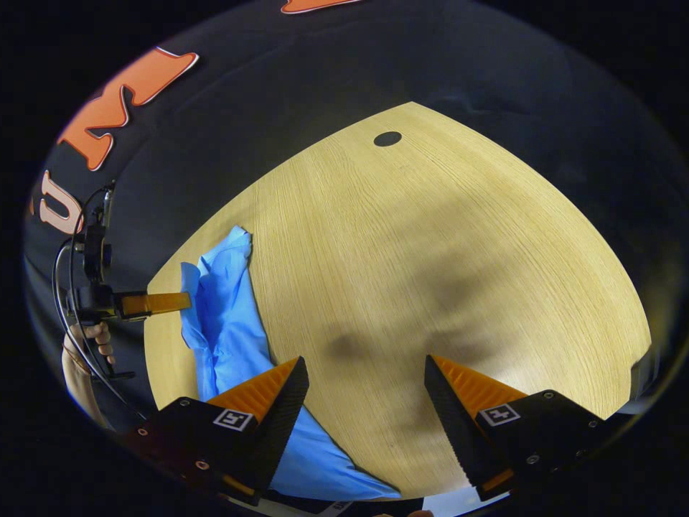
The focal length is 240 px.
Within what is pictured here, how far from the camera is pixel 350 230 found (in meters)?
0.303

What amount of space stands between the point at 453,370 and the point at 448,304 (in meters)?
0.104

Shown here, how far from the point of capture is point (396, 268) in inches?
9.72

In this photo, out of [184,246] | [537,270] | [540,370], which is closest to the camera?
[540,370]

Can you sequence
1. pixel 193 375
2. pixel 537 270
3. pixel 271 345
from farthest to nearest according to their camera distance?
1. pixel 193 375
2. pixel 271 345
3. pixel 537 270

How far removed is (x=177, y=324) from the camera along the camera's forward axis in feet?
1.411

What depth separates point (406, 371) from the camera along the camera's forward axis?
19.0 centimetres

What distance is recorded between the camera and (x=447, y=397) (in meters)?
0.087

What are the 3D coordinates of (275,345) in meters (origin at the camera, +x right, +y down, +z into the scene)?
(-0.091, 0.128, 0.273)

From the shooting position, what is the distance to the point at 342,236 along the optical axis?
305mm

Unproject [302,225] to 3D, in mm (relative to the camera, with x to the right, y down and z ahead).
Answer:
(-66, -58, 352)

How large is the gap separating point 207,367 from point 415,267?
37.7 centimetres

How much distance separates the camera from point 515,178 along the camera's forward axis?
0.723 feet

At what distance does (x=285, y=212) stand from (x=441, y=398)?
380 mm

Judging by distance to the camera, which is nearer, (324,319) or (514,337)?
(514,337)

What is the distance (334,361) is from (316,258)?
15.1cm

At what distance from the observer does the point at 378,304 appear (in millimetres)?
238

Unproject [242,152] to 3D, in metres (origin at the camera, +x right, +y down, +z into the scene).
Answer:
(-0.224, -0.261, 0.418)

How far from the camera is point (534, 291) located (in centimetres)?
16.3

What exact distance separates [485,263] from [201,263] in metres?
0.526

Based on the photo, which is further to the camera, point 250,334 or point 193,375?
point 193,375

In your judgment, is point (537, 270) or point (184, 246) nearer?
point (537, 270)

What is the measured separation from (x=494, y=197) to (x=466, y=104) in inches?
13.96
